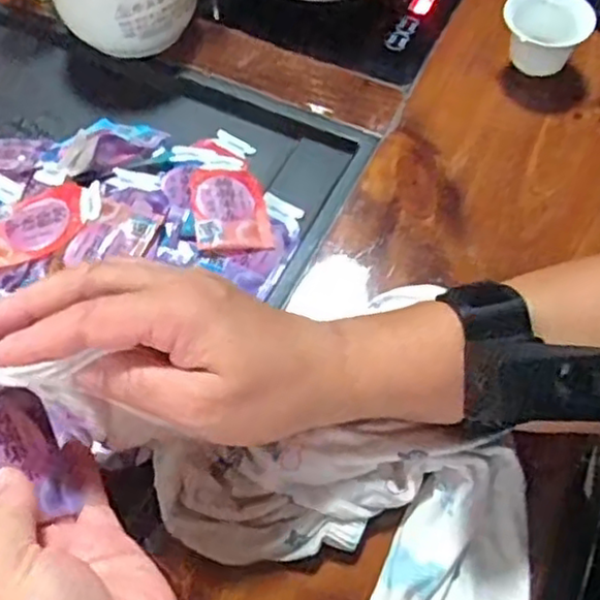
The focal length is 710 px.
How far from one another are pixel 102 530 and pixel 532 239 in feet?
0.99

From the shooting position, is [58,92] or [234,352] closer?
[234,352]

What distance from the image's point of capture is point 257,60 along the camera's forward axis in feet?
1.74

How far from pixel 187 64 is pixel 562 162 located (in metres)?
0.28

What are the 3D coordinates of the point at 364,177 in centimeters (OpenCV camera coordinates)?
(4.4, -8.3, 47.6)

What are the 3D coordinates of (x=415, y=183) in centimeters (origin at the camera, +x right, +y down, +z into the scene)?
(7.8, -7.8, 46.6)

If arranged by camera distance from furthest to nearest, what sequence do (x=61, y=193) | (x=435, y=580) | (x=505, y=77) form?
(x=505, y=77) → (x=61, y=193) → (x=435, y=580)

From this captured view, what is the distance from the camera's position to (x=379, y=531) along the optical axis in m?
0.35

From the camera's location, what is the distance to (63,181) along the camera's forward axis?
46.2 cm

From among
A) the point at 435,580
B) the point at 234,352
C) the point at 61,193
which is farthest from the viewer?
the point at 61,193

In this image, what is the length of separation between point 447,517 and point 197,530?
122 mm

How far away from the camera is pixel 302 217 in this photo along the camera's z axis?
1.537 feet

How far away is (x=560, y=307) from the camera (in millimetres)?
351

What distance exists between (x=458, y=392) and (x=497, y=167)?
0.21 m

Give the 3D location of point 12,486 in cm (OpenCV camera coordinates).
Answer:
(-11.5, 7.5, 29.6)

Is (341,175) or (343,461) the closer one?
(343,461)

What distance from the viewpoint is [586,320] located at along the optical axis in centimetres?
34.5

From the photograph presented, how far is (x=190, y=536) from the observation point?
1.154ft

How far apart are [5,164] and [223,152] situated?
143 mm

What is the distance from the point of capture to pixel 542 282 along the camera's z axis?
1.193ft

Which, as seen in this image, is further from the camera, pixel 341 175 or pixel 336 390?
pixel 341 175

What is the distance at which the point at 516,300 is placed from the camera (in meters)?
0.33

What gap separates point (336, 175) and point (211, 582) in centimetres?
26.9
